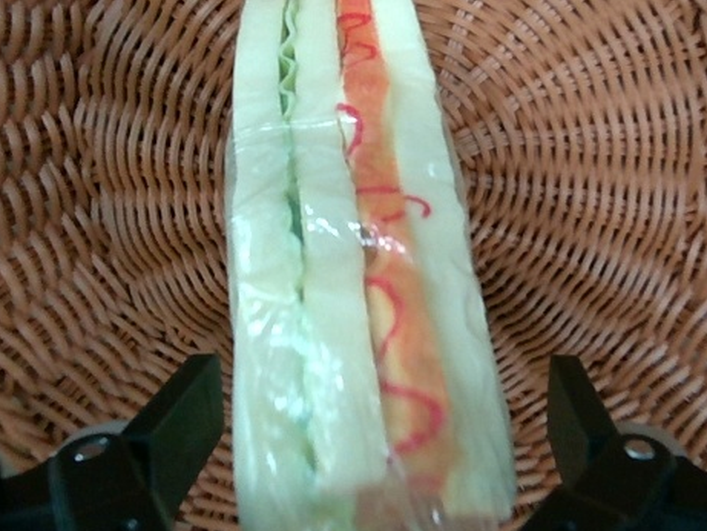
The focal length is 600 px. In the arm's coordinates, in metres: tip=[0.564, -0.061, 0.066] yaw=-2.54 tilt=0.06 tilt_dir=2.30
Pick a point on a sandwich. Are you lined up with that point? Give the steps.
Sandwich: pixel (351, 264)
Spot straight below the gripper: (397, 289)
Gap right in the picture ≈ -0.005 m
Gap up in the picture ≈ 0.044 m
Picture right, in the arm's axes = (cos(yaw), sin(yaw)) = (cos(-2.54), sin(-2.54)) = (-0.824, -0.566)
Picture up, in the arm's axes = (-sin(yaw), cos(yaw)) = (0.566, -0.824)
Move = gap right × picture right + gap up × picture up = -0.005 × (-0.824, -0.566) + 0.044 × (0.566, -0.824) = (0.029, -0.033) m
Goal = tip + move = (0.564, -0.061) + (0.029, -0.033) = (0.593, -0.094) m
Length of the move = √(0.029² + (-0.033)²) = 0.044 m
Lined up (within 0.02 m)? 0.044 ≥ 0.02, so no
